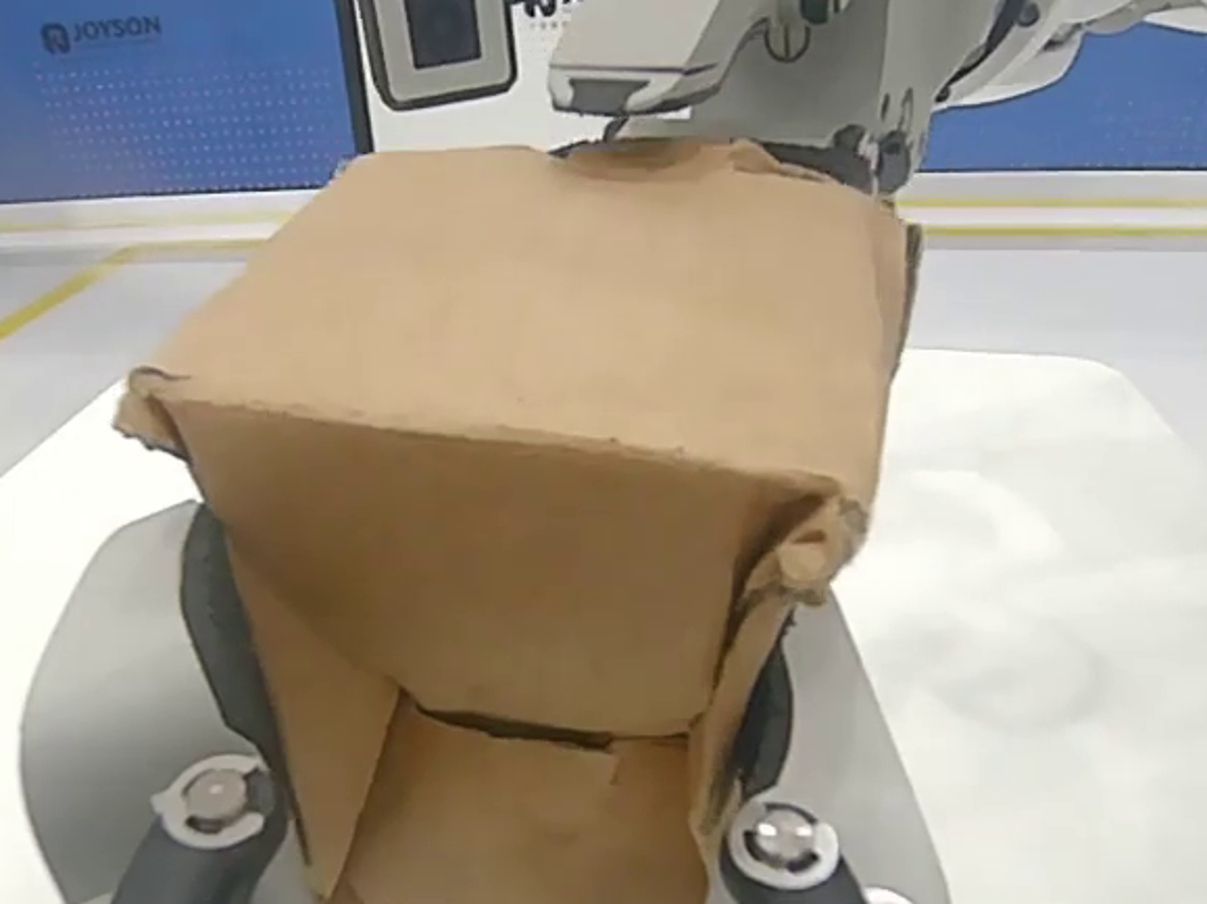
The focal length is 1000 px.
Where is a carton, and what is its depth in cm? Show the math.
Position in the image: (540, 403)
Edges: (195, 479), (827, 593)
Size in pixels = sqrt((827 - 195)**2 + (593 - 479)**2) = 642 px
Actual size ~ 6.9 cm
Depth = focal length * actual size / size in pixels = 1000 * 6.9 / 642 = 10.7 cm
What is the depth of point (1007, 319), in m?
2.202
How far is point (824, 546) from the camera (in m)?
0.096
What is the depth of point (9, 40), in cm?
292.7
